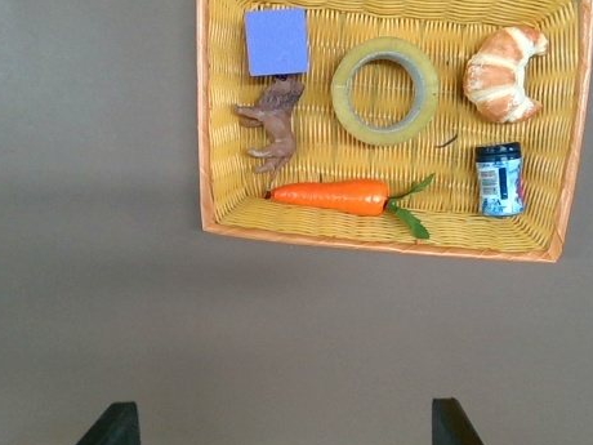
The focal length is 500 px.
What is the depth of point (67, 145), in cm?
58.9
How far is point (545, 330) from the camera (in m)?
0.616
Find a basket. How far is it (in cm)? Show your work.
Position in the image: (441, 8)
Edges: (199, 93), (583, 121)
Apparent span = √((583 - 199)² + (121 - 93)²) = 385 px
Real span ≈ 39.4 cm
Depth = focal length · real span / apparent span = 500 · 39.4 / 385 = 51.2 cm
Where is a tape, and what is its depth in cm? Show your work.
Position in the image: (392, 49)
Edges: (331, 91), (438, 91)
Apparent span = 438 - 331 = 107 px
Real span ≈ 11.3 cm
Depth = focal length · real span / apparent span = 500 · 11.3 / 107 = 52.8 cm
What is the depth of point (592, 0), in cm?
48.0
